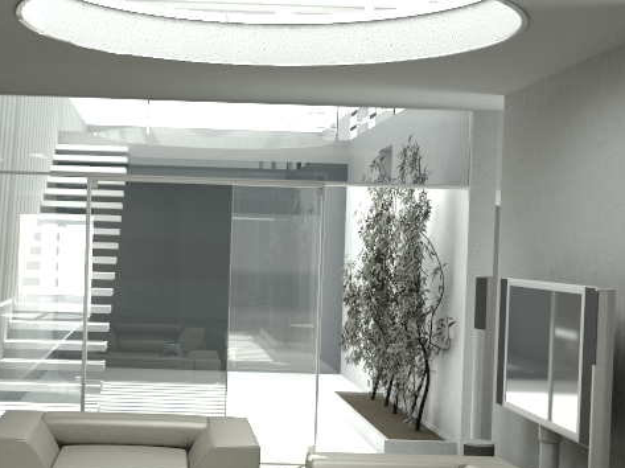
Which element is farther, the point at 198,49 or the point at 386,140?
the point at 386,140

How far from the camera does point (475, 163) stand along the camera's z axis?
908 cm

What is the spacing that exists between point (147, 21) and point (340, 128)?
8.28 ft

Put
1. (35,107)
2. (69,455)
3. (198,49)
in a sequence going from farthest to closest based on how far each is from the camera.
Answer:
(35,107) → (198,49) → (69,455)

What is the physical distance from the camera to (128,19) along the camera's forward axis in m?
6.68

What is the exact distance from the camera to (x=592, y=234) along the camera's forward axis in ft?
21.3

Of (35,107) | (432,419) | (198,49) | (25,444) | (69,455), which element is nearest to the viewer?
(25,444)

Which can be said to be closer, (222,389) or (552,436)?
(552,436)

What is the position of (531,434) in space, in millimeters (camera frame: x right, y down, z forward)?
(1341, 1236, 7368)

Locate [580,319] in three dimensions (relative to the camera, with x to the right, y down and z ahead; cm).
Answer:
(132, 42, 596)

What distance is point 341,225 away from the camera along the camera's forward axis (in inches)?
596

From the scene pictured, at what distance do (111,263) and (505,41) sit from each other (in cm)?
373

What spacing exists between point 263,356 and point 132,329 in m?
1.01

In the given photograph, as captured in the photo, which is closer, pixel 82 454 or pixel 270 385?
pixel 82 454

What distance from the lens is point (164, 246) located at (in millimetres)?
8749

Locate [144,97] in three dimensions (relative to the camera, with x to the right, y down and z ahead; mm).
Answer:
(-1255, -1023, 8718)

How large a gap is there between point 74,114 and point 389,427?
374cm

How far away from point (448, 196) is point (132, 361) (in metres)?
2.94

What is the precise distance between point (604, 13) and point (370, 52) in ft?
5.68

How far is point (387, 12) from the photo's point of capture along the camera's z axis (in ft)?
22.4

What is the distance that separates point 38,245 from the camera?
8.67 metres

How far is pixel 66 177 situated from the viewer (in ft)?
28.5

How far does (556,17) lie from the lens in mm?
5552
